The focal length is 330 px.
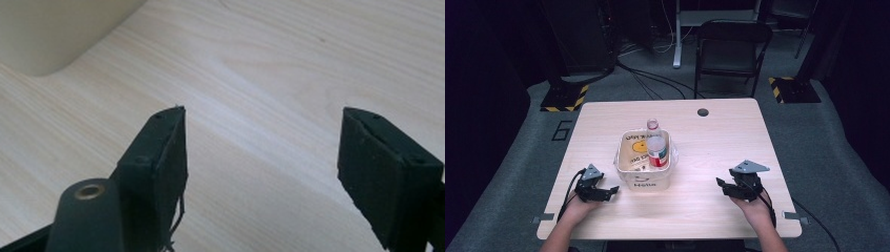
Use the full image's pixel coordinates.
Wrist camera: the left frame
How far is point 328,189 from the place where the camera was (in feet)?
0.581

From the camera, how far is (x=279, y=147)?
0.192 metres

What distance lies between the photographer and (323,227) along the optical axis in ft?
0.548

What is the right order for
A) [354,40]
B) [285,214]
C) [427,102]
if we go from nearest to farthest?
1. [285,214]
2. [427,102]
3. [354,40]

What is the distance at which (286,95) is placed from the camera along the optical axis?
0.212 metres

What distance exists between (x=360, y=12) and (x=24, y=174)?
26.0 cm

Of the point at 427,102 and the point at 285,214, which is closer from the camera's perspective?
the point at 285,214

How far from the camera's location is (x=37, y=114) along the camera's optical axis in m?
0.214

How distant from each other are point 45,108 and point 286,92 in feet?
0.519

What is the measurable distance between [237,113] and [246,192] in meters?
0.052

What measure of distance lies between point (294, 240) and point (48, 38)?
195mm

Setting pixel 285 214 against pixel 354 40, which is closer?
pixel 285 214

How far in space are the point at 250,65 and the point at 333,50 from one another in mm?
62

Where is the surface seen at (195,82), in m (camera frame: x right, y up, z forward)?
(-0.018, 0.030, 0.221)

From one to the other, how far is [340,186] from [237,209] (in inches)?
2.28

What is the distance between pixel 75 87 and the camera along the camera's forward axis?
22.4 centimetres

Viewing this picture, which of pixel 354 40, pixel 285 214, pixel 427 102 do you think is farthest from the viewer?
pixel 354 40

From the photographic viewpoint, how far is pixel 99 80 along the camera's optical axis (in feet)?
0.743

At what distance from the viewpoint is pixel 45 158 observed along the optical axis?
196 millimetres

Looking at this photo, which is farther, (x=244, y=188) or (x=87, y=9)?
(x=87, y=9)

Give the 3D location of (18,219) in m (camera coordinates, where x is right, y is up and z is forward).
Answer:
(-0.107, -0.049, 0.178)

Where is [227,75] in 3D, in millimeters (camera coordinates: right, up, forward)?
(3, 35, 223)

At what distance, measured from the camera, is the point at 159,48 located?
0.786 ft
